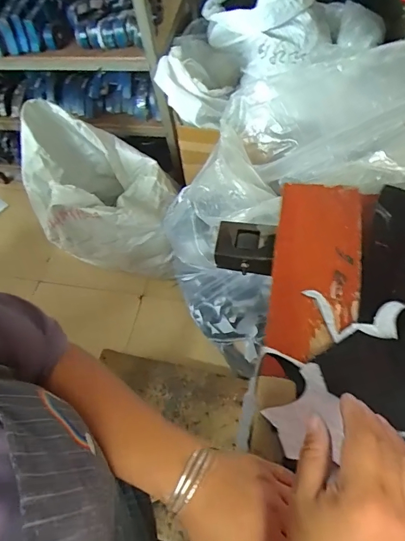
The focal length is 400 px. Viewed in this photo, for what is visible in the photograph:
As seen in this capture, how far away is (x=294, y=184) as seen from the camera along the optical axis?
0.599 meters

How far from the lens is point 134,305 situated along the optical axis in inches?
63.09

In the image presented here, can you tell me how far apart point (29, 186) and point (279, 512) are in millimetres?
1303

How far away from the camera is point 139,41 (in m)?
1.184

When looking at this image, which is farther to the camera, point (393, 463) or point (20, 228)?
point (20, 228)

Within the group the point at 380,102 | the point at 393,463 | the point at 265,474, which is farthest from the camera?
the point at 380,102

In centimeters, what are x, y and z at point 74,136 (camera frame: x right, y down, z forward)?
(-43.5, -45.5, 136.6)

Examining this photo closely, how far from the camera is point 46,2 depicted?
1158mm

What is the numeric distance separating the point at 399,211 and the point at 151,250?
3.381ft

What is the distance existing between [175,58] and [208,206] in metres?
0.623

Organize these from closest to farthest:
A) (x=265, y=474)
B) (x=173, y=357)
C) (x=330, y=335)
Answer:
(x=265, y=474) → (x=330, y=335) → (x=173, y=357)

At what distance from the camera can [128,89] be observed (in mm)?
1422

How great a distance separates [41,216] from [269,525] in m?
1.289

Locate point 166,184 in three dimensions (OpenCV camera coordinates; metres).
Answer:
(-0.130, -0.313, 1.465)

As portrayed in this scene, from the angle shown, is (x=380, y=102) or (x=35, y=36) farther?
(x=35, y=36)

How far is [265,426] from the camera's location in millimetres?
403

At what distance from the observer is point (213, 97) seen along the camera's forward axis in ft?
3.925

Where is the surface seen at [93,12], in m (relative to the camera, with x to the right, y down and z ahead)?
(-0.323, -0.767, 1.195)

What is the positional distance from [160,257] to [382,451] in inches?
50.28

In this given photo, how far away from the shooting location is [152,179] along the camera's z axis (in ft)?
4.593

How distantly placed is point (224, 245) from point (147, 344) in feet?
3.614

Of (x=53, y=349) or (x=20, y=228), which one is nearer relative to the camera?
(x=53, y=349)

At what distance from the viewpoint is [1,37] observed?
3.836 feet
